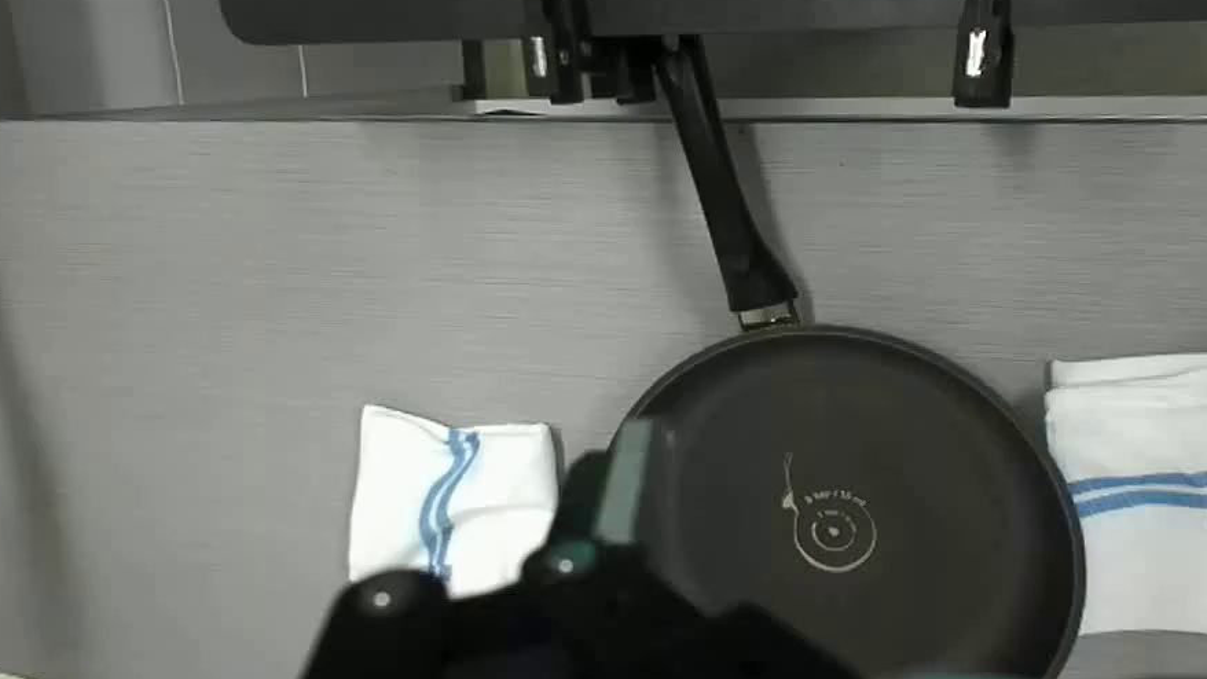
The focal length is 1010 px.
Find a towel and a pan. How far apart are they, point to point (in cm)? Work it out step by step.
Towel: at (1143, 408), depth ≈ 61.0 cm
Pan: at (862, 511), depth ≈ 68.0 cm
Gap across the image ≈ 17.8 cm
Depth gap = 68.0 - 61.0 = 7.0 cm
Distance = sqrt(gap across the image^2 + depth gap^2) = sqrt(17.8^2 + 7.0^2) = 19.1 cm
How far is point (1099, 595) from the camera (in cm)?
64.6
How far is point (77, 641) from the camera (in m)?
0.924
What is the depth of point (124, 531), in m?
0.867
